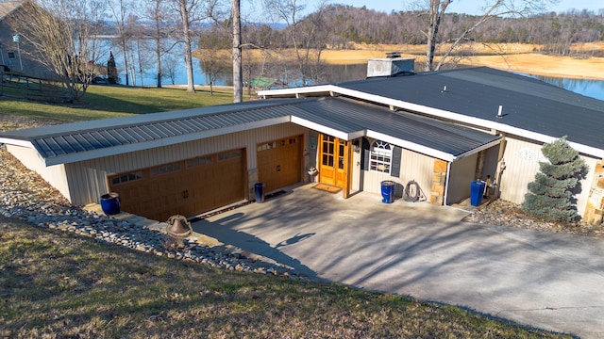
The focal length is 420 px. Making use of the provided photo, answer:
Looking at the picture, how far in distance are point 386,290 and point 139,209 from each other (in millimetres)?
7100

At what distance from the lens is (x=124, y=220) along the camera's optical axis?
32.8 ft

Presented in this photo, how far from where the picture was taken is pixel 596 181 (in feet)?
38.4

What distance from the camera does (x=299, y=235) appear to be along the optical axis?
37.3 ft

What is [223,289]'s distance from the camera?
6.52 metres

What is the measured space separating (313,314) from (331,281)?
2.75 meters

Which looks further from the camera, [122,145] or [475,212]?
[475,212]

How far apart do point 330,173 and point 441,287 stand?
26.0 ft

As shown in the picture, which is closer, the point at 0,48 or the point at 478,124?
the point at 478,124

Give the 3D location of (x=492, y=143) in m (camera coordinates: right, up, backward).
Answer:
(6.08, 0.83, -13.29)

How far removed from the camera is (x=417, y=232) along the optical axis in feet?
37.9

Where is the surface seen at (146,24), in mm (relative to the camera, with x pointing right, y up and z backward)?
(-16724, 15606, -44750)

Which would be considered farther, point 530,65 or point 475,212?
point 530,65

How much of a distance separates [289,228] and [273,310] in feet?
19.8

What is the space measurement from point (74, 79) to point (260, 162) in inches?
597

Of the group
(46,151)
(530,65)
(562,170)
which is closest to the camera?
(46,151)

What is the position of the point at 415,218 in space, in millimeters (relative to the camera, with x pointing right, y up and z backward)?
(3431, -1495, -12531)

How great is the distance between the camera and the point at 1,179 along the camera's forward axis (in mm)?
11156

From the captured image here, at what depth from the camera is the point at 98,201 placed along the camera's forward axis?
1070 centimetres

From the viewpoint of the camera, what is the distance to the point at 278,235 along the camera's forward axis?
11438 mm

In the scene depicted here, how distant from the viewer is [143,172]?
37.7 ft

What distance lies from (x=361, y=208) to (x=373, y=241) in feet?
8.68

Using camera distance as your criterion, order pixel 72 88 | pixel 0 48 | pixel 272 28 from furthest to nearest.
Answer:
pixel 272 28 > pixel 0 48 > pixel 72 88
